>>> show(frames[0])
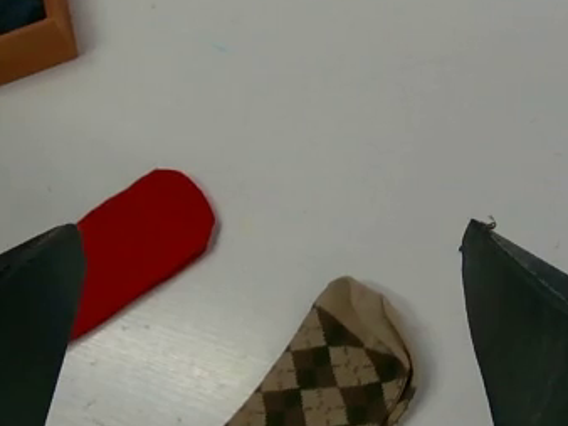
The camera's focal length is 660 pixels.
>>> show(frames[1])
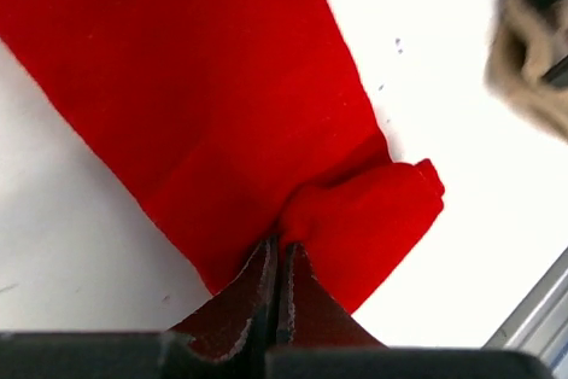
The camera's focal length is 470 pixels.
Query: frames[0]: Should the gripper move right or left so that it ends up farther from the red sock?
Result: Right
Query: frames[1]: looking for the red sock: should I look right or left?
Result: Left
